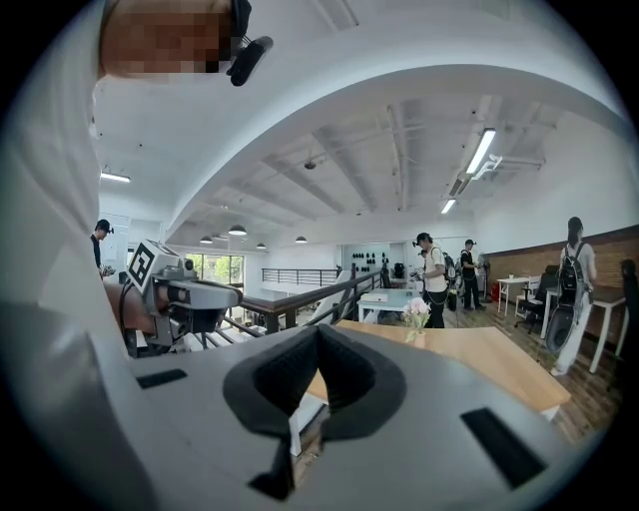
Compute the depth of the small flower vase in camera coordinates. Roughly is fine. Answer "unknown" if you can't see it. ~2 ft
